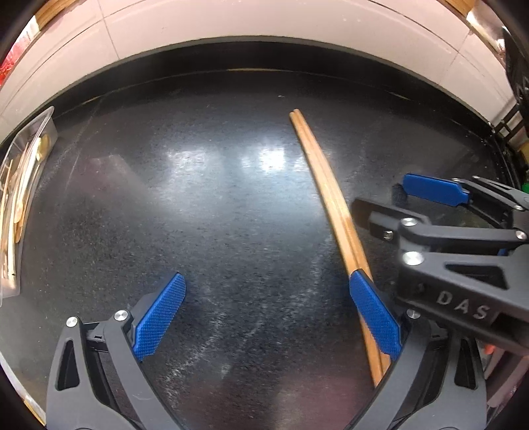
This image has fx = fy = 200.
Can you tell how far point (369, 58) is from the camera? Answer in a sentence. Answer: From the lens, point (369, 58) is about 0.159 m away.
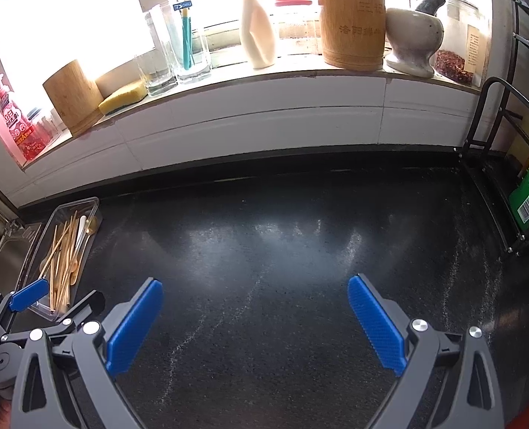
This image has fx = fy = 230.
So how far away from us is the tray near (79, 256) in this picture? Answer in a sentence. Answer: The depth of the tray near (79, 256) is 0.344 m.
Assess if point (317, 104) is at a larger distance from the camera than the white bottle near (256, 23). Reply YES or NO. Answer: YES
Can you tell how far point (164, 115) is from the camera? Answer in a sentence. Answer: Along the camera's viewing axis, point (164, 115) is 0.315 m out.
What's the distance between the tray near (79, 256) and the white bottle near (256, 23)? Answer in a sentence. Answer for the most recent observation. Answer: The actual distance between the tray near (79, 256) and the white bottle near (256, 23) is close to 0.515 m.
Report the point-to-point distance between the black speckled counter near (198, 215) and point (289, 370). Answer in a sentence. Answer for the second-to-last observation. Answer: The segment joining the black speckled counter near (198, 215) and point (289, 370) has a length of 0.115 m.
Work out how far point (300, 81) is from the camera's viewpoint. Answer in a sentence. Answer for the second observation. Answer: Point (300, 81) lies at roughly 0.274 m from the camera.
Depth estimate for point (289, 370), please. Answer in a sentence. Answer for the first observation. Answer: The camera's distance to point (289, 370) comes out to 0.097 m.
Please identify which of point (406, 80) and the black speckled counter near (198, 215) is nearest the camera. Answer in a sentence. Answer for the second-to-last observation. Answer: Looking at point (406, 80) and the black speckled counter near (198, 215), what sits nearer the lens is the black speckled counter near (198, 215).
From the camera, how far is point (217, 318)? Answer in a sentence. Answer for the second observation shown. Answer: The camera is separated from point (217, 318) by 0.258 m.
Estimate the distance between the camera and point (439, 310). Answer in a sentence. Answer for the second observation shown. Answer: Seen from the camera, point (439, 310) lies at a depth of 0.210 m.
